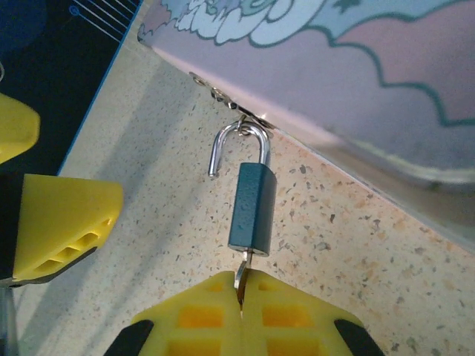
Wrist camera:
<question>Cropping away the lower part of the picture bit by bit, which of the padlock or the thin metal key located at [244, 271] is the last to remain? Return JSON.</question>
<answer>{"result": "the padlock"}</answer>
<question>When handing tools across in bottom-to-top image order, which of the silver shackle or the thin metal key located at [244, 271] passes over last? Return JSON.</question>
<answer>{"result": "the silver shackle"}</answer>
